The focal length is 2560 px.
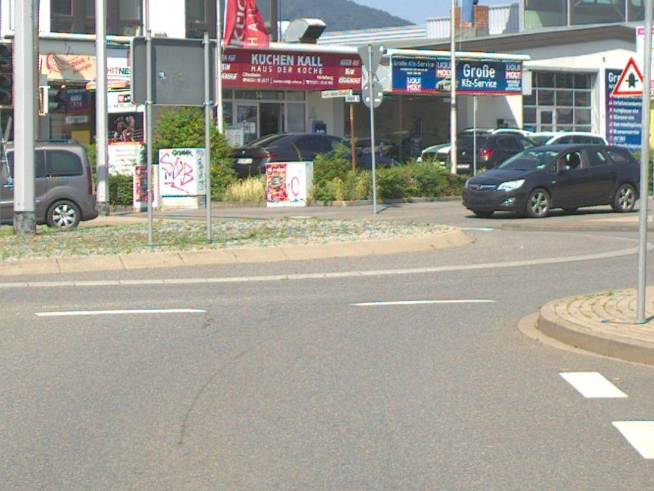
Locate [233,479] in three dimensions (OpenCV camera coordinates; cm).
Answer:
(-43, 106, 1172)

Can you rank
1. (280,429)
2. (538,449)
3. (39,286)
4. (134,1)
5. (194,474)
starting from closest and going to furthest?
(194,474)
(538,449)
(280,429)
(39,286)
(134,1)

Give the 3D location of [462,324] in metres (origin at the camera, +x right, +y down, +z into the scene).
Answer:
(1.12, 0.64, 21.12)

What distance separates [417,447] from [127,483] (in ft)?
6.77

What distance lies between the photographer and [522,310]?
22.8 metres

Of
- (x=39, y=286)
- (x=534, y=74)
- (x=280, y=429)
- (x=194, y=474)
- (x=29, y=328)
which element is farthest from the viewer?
(x=534, y=74)

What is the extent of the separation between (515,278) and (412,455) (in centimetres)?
1518

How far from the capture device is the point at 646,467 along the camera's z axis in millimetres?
12260

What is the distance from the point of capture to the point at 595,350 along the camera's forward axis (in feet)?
60.8

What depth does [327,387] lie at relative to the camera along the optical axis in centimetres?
1618

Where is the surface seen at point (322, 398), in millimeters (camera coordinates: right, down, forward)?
(-27, 918, 15453)

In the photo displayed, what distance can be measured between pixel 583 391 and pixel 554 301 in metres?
8.30

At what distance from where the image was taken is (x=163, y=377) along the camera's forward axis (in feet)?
54.8

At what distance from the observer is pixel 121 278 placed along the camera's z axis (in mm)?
27627

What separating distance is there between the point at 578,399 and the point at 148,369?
3.36m

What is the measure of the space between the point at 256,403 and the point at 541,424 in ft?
6.25

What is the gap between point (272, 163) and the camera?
6113 cm

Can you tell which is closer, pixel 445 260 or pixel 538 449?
pixel 538 449

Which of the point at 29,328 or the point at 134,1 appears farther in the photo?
the point at 134,1

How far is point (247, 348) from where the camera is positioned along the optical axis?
18.7 meters

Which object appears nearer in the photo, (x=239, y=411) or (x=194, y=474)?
(x=194, y=474)

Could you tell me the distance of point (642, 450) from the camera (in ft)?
42.3

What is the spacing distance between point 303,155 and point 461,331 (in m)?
40.8
